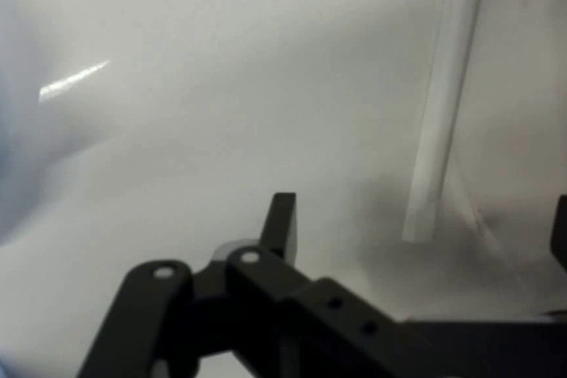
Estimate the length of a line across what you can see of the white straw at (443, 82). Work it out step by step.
Actual span ≈ 1.4 cm
Opposite edges: (428, 80), (462, 86)
Span in the image = sqrt((462 - 428)^2 + (86 - 80)^2) = 35 px
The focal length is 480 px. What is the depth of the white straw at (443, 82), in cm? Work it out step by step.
Distance from the camera = focal length * actual span / span in the image = 480 * 1.4 / 35 = 19.2 cm
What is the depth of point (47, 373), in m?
0.24
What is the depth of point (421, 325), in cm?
9.7
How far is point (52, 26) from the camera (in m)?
0.17
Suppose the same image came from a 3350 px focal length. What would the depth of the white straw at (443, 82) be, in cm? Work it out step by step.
Distance from the camera = focal length * actual span / span in the image = 3350 * 1.4 / 35 = 134.0 cm
